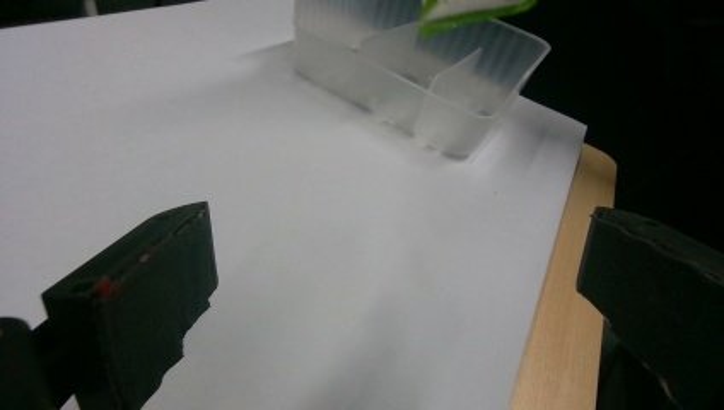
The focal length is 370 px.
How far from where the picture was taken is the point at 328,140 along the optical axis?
0.33 meters

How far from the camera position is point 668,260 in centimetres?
6.5

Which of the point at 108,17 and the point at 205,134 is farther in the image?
the point at 108,17

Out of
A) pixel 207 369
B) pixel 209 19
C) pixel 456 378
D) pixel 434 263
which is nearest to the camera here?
pixel 207 369

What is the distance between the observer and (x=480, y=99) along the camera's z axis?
42.7 cm

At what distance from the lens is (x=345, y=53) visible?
13.52 inches

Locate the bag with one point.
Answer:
(470, 7)

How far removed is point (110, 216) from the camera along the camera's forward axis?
22.2 cm

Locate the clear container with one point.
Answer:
(444,94)

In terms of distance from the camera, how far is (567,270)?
302 millimetres

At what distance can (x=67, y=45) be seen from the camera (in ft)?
1.12

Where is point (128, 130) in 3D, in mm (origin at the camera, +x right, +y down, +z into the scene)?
(-176, -56, 278)

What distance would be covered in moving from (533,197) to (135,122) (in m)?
0.34

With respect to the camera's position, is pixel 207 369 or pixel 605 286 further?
pixel 207 369

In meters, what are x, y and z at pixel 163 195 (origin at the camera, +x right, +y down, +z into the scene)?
(-0.131, -0.006, 0.242)

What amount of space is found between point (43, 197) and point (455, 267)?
10.32 inches

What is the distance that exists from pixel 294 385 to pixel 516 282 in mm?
164

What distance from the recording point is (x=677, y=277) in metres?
0.06
